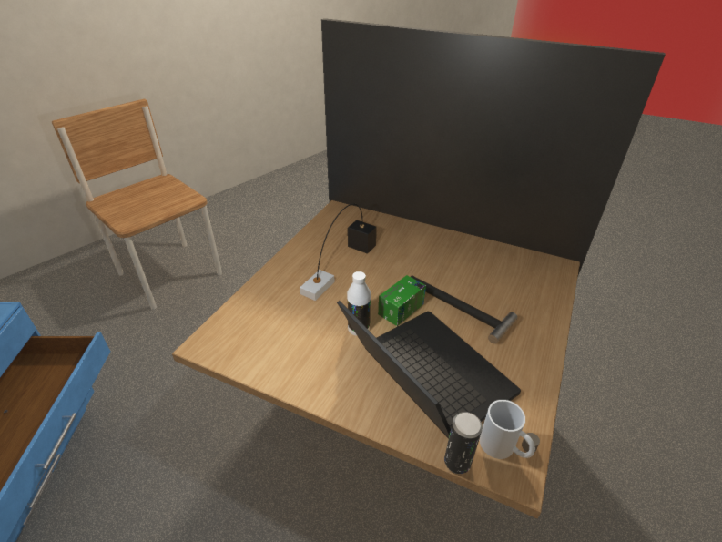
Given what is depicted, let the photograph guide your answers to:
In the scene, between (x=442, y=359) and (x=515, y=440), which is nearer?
(x=515, y=440)

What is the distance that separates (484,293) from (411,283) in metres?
0.233

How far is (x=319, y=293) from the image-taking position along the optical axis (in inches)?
50.00

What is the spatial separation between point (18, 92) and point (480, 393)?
2.474 metres

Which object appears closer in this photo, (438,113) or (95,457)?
(438,113)

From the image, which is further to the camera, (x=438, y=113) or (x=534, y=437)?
(x=438, y=113)

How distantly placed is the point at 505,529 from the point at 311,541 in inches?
24.76

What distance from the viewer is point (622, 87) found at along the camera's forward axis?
3.638ft

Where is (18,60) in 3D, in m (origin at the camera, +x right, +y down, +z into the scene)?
(-1.583, -0.972, 2.106)

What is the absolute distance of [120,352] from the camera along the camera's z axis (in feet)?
6.737

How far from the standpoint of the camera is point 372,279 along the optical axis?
1343 mm

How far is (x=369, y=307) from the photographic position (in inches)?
44.23

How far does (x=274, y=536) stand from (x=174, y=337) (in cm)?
104.6

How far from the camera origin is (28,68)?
2146 millimetres

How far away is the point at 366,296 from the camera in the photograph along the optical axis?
1.092 m

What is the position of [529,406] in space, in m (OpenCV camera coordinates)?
(0.372, 0.300, 1.002)

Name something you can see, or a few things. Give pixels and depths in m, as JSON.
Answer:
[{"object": "hammer", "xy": [474, 312], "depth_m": 1.203}, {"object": "can", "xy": [462, 442], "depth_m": 0.811}, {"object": "mug", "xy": [502, 438], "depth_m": 0.864}, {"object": "laptop", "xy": [436, 368], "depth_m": 1.068}]

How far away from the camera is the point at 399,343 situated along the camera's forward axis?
3.702 ft
